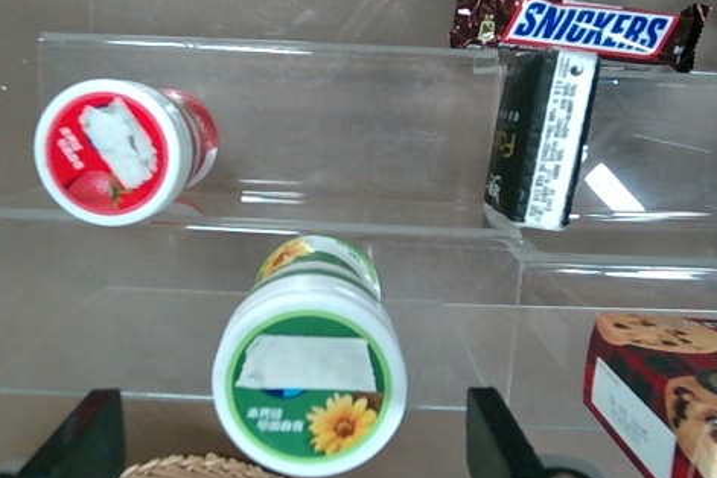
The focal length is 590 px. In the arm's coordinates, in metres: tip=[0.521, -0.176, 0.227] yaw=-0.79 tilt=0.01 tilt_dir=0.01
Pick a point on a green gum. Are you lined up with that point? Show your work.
Green gum: pixel (308, 378)
Where the gripper would land: (299, 381)
Gap right in the picture ≈ 0.002 m
Gap up in the picture ≈ 0.001 m
Picture right, in the arm's axes = (cos(yaw), sin(yaw)) = (cos(-0.79), sin(-0.79)) = (0.704, -0.710)
Picture up, in the arm's axes = (-sin(yaw), cos(yaw)) = (0.710, 0.704)
Move = gap right × picture right + gap up × picture up = 0.002 × (0.704, -0.710) + 0.001 × (0.710, 0.704) = (0.002, -0.001) m
Goal = tip + move = (0.521, -0.176) + (0.002, -0.001) = (0.523, -0.177) m
Distance to move = √(0.002² + (-0.001)²) = 0.002 m
Lined up (within 0.02 m)? 0.002 < 0.02, so yes
